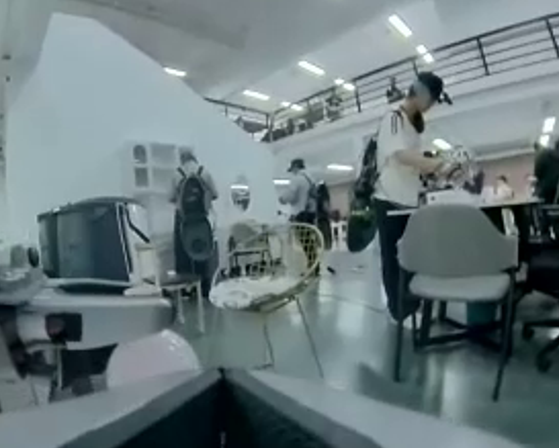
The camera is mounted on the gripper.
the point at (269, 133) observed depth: 6.86 m
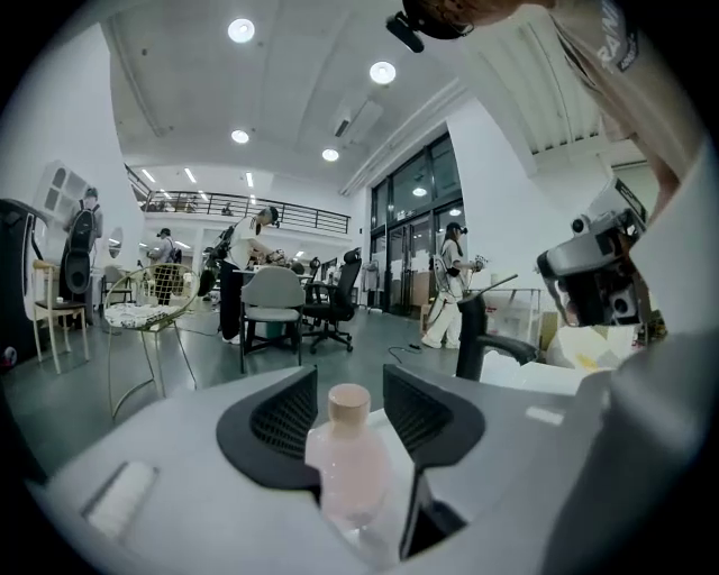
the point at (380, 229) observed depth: 5.39 m
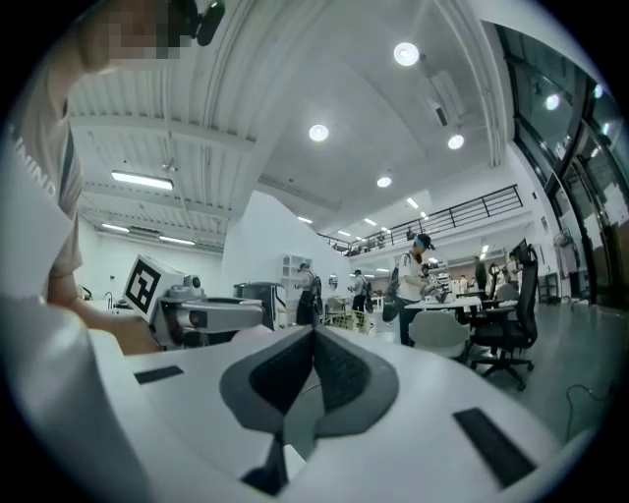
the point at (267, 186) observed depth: 5.99 m
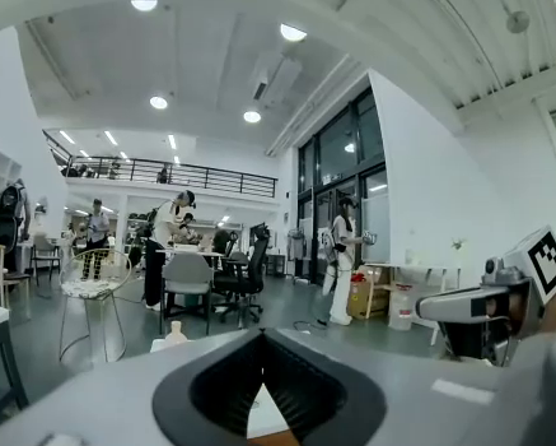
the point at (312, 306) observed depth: 2.95 m
